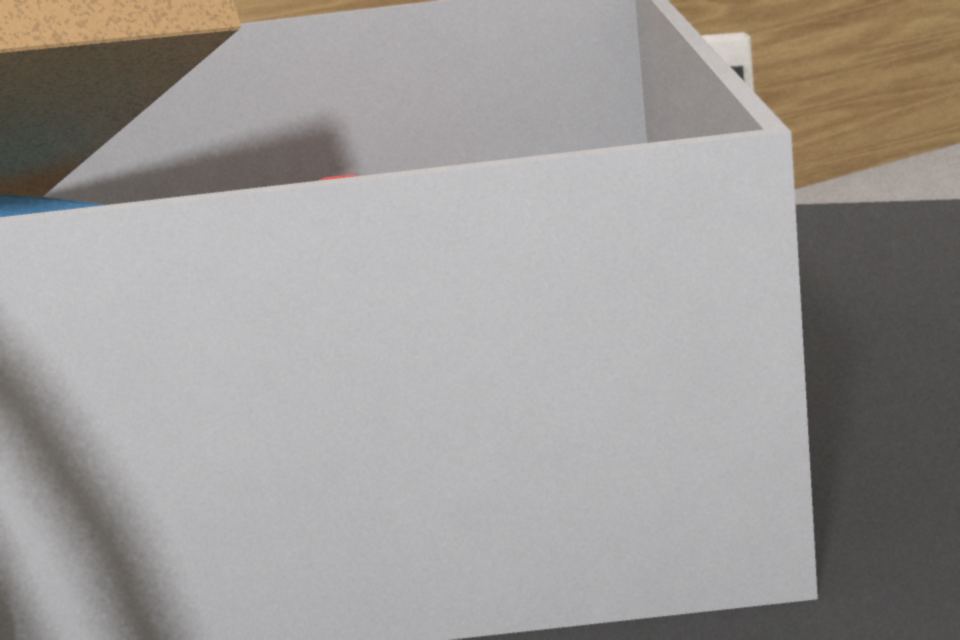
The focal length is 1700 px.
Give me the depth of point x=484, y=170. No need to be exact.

Looks like 39 cm.

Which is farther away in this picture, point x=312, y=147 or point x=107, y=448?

Looks like point x=312, y=147.

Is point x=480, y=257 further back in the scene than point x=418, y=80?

Nope.

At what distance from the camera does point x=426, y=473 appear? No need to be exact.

41 cm, roughly.

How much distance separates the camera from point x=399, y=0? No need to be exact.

Approximately 369 cm.

